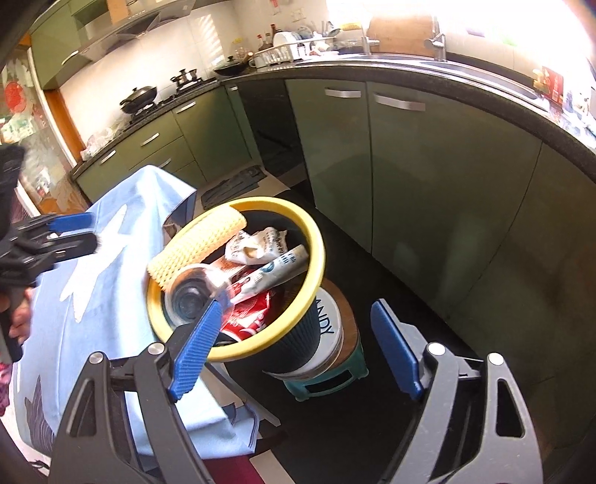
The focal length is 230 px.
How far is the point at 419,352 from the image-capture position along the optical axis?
70mm

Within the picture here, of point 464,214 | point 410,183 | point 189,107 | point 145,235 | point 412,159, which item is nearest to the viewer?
point 145,235

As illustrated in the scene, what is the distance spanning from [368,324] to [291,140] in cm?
81.9

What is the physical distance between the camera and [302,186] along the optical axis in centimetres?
115.8

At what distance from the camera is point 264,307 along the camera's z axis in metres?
0.266

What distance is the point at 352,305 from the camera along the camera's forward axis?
82.6 centimetres

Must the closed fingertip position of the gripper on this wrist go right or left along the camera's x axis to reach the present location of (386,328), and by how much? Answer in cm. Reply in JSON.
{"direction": "right", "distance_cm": 3.9}

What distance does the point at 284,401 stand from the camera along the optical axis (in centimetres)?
64.6

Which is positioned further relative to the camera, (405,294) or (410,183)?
(405,294)

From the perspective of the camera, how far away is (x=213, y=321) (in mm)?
102

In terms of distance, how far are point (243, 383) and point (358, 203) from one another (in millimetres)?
774

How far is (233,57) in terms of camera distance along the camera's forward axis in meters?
1.253

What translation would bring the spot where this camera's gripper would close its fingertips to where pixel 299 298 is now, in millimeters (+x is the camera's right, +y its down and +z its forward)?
(2, 12, 73)

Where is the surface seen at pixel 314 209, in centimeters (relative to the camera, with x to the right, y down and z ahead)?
(9.9, -18.9, 122.1)

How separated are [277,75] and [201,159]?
3.339 feet

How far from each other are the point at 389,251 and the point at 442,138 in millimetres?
480

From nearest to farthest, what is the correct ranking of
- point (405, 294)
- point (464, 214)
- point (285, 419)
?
point (464, 214) < point (285, 419) < point (405, 294)

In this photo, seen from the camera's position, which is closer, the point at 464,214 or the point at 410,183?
the point at 464,214

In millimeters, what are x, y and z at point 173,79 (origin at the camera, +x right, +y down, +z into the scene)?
(-891, -1206, 1167)

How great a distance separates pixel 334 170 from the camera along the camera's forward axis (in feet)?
2.570

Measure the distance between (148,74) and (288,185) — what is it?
62.50 inches

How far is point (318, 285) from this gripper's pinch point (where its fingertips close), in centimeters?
8.6

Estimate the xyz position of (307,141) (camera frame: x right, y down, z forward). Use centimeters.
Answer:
(4.4, -39.9, 82.6)

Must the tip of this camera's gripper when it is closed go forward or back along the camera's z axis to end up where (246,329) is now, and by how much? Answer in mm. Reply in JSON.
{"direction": "forward", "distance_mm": 104}

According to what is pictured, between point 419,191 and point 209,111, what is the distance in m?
1.439

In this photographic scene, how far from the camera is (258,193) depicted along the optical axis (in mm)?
1500

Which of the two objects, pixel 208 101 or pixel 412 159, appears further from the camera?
pixel 208 101
